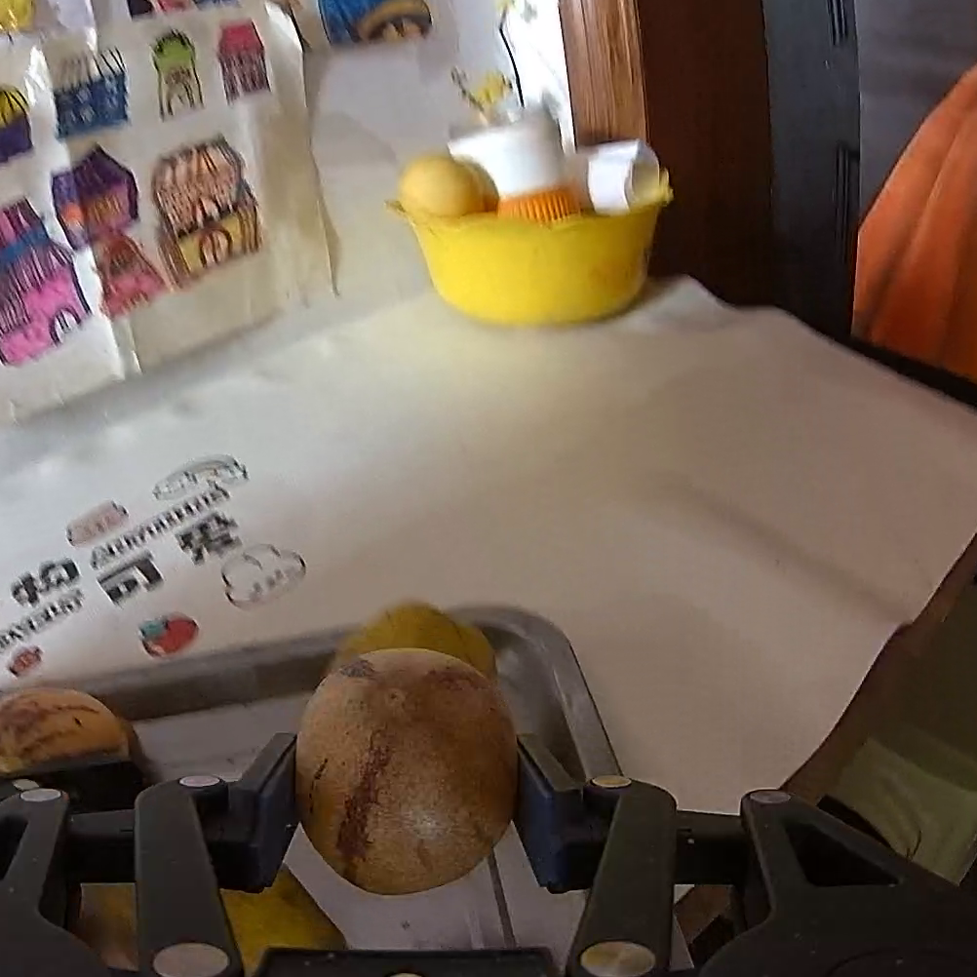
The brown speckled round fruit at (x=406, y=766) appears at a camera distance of 4.4 in.
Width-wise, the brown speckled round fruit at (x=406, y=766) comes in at 1.5 in.
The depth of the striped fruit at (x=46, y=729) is 7.7 in.
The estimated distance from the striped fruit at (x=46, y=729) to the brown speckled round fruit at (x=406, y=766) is 5.4 in.
